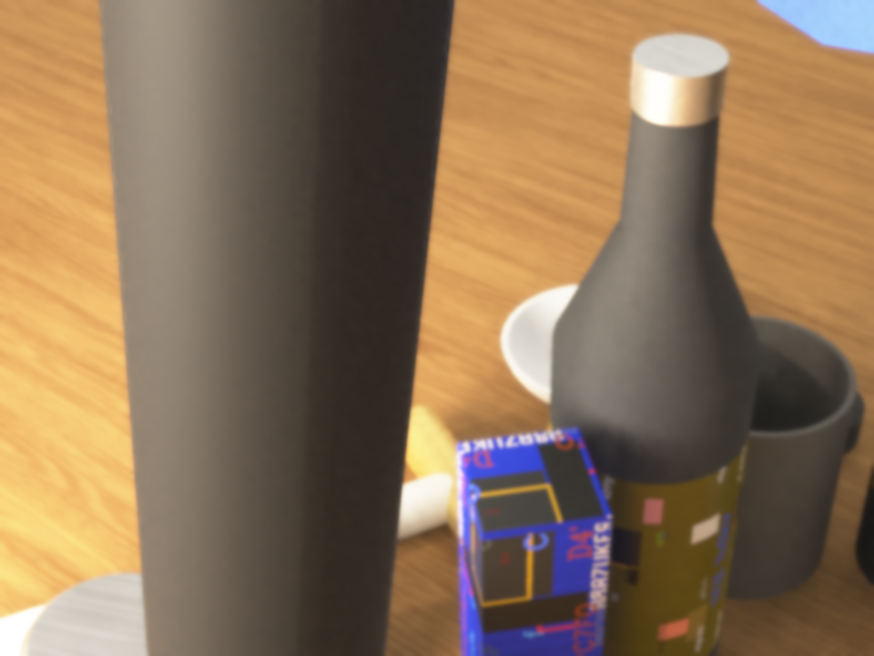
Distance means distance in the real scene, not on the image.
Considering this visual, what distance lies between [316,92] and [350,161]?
16 mm

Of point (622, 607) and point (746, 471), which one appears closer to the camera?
point (622, 607)

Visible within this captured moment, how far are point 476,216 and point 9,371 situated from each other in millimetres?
312

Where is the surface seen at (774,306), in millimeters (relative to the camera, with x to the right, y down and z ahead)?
(201, -13, 843)

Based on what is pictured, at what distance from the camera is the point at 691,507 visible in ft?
1.70

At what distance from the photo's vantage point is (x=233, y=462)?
0.886 ft

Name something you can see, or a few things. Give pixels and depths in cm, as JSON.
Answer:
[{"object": "bottle", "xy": [664, 365], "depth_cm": 48.4}]

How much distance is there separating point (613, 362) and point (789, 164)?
0.53 m

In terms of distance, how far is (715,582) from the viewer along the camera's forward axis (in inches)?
21.96

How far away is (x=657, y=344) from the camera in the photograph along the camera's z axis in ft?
1.58

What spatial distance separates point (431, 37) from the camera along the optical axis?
0.749ft

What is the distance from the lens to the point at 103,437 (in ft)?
2.50

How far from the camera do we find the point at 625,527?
1.724 ft

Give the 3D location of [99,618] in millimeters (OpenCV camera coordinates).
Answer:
(-120, 103, 503)

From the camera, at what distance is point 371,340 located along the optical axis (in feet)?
0.85

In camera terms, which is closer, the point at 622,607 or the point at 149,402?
the point at 149,402

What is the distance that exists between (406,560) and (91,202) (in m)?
0.40

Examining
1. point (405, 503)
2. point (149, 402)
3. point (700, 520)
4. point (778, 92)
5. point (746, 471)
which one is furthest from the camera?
point (778, 92)
